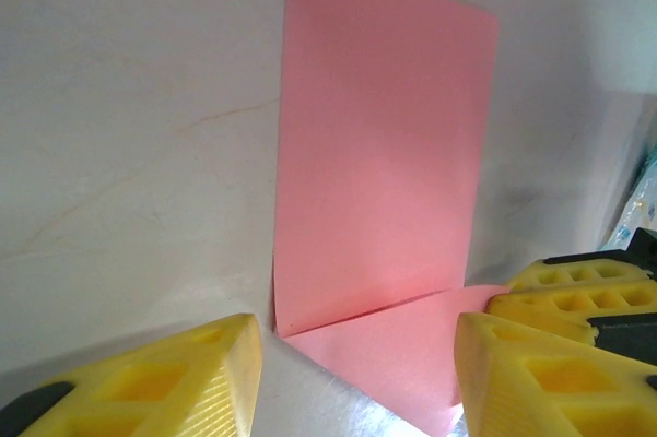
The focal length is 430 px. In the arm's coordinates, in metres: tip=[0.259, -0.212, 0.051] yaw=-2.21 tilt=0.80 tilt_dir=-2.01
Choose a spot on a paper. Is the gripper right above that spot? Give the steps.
Paper: pixel (382, 143)
Going straight down, the gripper lands at: (264, 276)
Offset right in the picture ≈ 0.046 m
Offset up in the picture ≈ 0.029 m
Picture right, in the arm's axes = (cos(yaw), sin(yaw)) = (cos(-2.21), sin(-2.21)) = (-0.597, -0.803)
Picture up, in the arm's axes = (-sin(yaw), cos(yaw)) = (0.803, -0.597)
Move = offset right × picture right + offset up × picture up = 0.046 × (-0.597, -0.803) + 0.029 × (0.803, -0.597) = (-0.004, -0.054) m
New position = tip + move = (0.259, -0.212) + (-0.004, -0.054) = (0.255, -0.266) m
Length of the move = √((-0.004)² + (-0.054)²) = 0.054 m
Lined up (within 0.02 m)? 0.054 ≥ 0.02, so no
